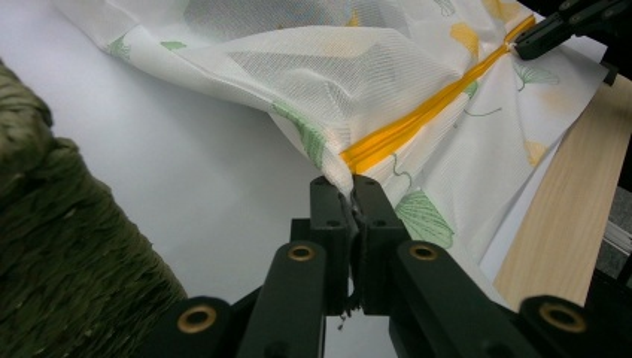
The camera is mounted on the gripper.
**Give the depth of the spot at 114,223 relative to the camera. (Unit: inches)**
~2.9in.

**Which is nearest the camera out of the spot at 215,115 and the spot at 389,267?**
The spot at 389,267.

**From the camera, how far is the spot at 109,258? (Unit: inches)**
~3.1in.

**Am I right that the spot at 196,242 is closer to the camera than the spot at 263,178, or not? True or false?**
True.

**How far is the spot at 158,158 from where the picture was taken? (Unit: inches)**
~7.4in.

